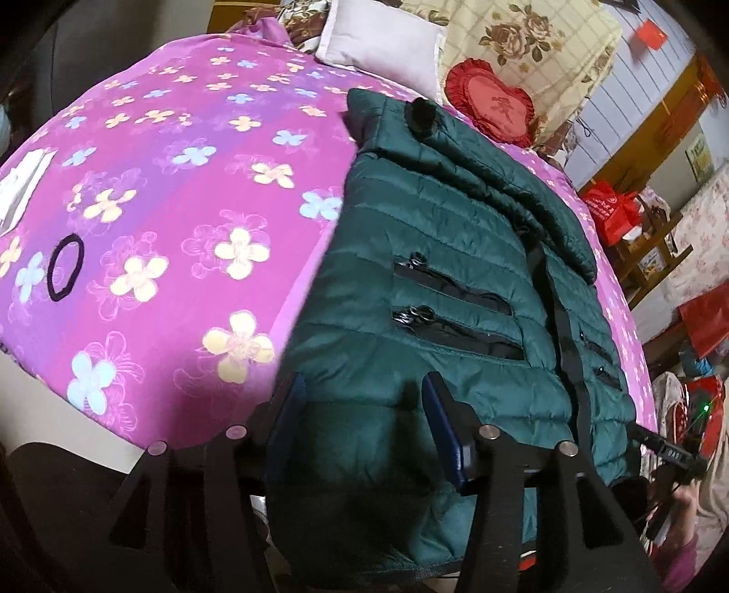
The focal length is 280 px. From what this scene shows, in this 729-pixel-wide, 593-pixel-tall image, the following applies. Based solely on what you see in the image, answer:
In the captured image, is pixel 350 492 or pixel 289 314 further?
pixel 289 314

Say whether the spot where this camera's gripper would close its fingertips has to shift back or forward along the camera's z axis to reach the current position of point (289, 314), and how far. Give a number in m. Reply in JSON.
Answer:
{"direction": "forward", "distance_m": 0.033}

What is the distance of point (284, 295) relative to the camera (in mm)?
168

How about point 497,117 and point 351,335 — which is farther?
point 497,117

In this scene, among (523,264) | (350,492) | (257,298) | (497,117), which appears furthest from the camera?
(497,117)

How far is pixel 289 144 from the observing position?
253 millimetres

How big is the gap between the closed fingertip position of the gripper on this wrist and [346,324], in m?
0.030

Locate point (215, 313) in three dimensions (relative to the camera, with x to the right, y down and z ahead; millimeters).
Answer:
(-85, 4, 144)

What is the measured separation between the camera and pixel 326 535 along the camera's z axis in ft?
0.278

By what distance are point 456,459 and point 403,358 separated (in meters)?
0.076

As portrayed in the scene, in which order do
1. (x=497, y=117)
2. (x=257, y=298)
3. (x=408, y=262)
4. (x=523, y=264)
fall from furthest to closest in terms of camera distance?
1. (x=497, y=117)
2. (x=523, y=264)
3. (x=408, y=262)
4. (x=257, y=298)

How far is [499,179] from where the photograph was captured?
0.270 m

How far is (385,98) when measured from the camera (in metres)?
0.297

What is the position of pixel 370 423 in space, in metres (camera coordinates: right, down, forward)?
(0.002, 0.052, 0.117)

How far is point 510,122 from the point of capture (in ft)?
2.686

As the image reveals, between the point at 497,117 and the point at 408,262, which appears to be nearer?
the point at 408,262

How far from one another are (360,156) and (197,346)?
0.218m

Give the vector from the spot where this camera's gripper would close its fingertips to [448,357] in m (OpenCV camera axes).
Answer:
(0.048, -0.005, 0.024)

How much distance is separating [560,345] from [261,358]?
23.4 cm

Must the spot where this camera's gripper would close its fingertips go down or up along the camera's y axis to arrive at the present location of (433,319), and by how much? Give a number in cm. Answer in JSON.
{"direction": "up", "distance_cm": 2.7}

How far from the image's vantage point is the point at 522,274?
0.248 meters

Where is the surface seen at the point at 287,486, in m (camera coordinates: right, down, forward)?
(-0.032, 0.074, 0.095)

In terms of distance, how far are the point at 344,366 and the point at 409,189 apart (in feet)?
0.591

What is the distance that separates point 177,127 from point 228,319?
0.807ft

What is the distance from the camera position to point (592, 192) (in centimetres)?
106.3

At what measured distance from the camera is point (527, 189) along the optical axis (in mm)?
277

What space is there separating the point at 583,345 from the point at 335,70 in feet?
2.390
